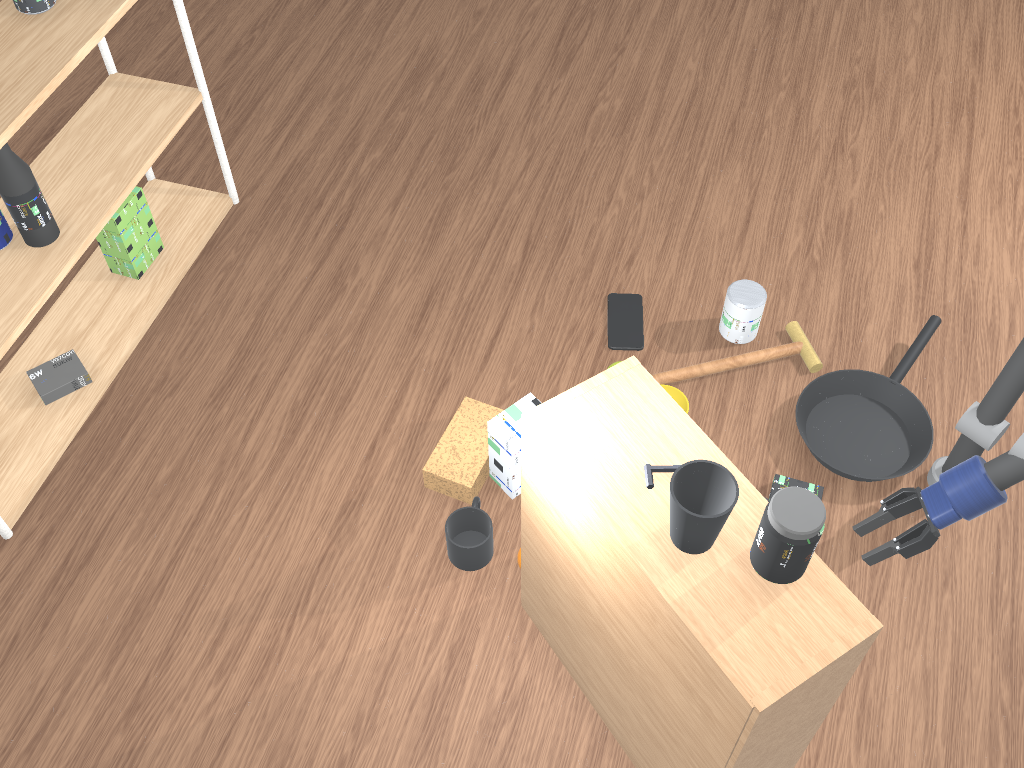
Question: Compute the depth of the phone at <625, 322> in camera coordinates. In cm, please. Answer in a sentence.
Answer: I'd say 206 centimetres.

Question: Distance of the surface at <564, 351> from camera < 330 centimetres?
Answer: Yes.

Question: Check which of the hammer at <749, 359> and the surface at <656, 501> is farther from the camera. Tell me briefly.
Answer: Probably the hammer at <749, 359>.

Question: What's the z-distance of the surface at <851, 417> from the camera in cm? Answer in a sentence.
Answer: It's 192 centimetres away.

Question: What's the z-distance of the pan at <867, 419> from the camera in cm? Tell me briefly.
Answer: Looks like 192 centimetres.

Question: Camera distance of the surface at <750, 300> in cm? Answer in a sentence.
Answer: The depth is 196 centimetres.

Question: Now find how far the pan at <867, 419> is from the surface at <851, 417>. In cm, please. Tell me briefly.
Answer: Somewhere around 3 centimetres.

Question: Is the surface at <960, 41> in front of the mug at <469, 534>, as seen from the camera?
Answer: No.

